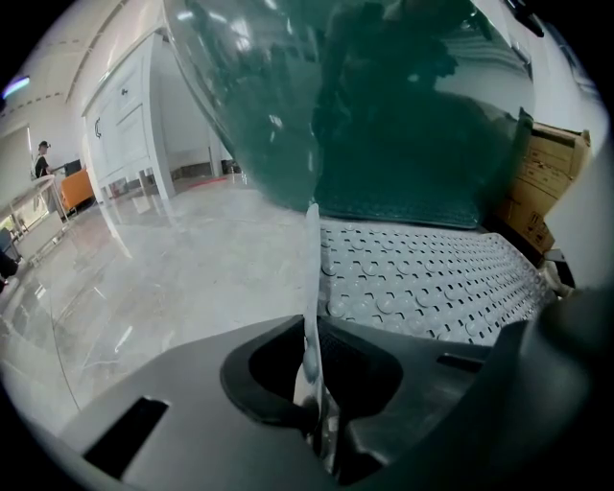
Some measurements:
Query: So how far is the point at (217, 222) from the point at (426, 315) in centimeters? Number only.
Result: 41.1
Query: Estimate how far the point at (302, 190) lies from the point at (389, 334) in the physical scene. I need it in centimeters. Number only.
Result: 26.9
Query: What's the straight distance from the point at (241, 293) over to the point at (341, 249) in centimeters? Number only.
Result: 14.8
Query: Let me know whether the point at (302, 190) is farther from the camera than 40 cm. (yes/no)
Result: No
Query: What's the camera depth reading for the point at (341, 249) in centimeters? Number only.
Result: 21.0
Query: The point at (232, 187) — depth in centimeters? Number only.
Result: 56.2
